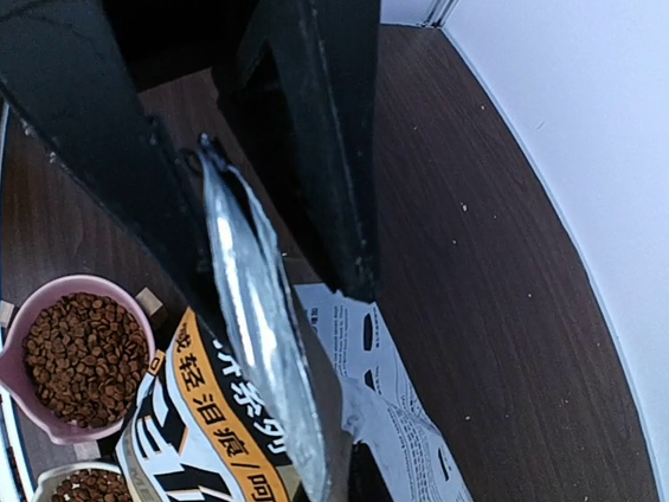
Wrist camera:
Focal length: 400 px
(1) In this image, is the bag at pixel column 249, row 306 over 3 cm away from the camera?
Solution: yes
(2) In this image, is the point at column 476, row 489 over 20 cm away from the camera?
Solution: yes
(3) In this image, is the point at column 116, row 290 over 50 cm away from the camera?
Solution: no
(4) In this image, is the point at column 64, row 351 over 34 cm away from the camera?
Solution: no
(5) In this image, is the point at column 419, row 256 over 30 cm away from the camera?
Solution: yes
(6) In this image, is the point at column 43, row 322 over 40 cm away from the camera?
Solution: no
